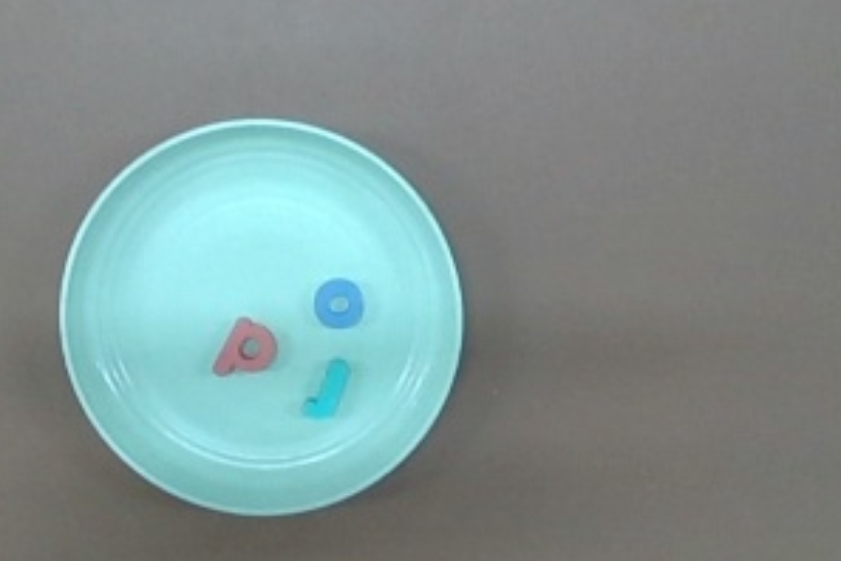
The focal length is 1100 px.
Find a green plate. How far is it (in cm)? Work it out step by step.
Location: (259, 287)
Edge pixels: (60, 317), (460, 317)
Apparent span = 460 - 60 = 400 px
Physical span: about 19.6 cm
Distance from the camera = focal length * physical span / apparent span = 1100 * 19.6 / 400 = 53.9 cm
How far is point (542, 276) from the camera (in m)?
0.562
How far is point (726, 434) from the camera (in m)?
0.574
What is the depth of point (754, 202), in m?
0.557
